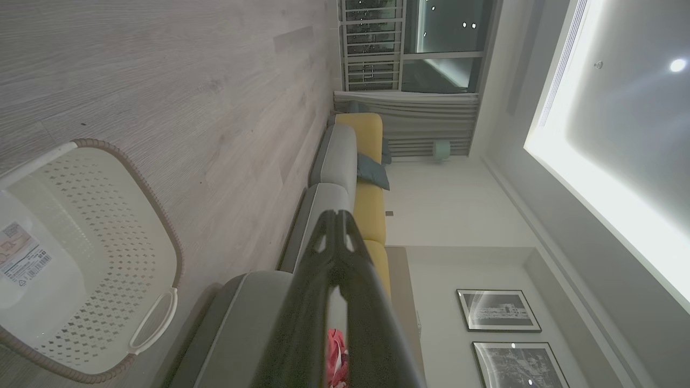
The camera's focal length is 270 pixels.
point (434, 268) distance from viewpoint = 3.03 metres
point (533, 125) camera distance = 3.57 metres
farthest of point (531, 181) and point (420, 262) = point (531, 181)
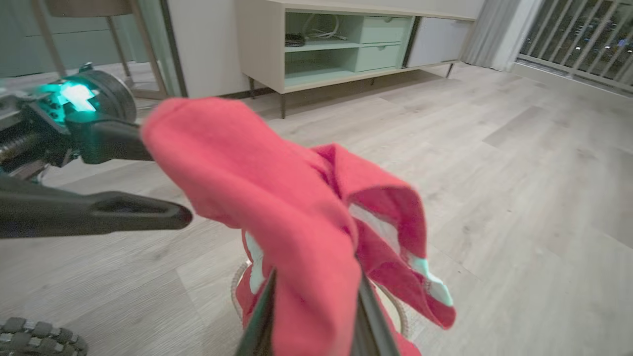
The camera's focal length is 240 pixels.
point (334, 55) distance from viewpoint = 1.64 metres
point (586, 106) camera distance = 2.40 metres
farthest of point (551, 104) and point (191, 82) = point (551, 104)
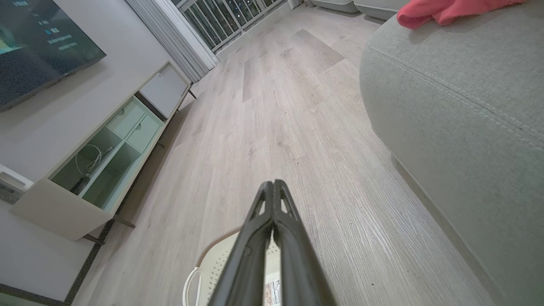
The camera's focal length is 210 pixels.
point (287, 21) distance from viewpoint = 3.03 metres
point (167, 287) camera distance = 0.80 metres
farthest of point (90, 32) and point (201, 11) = point (201, 11)
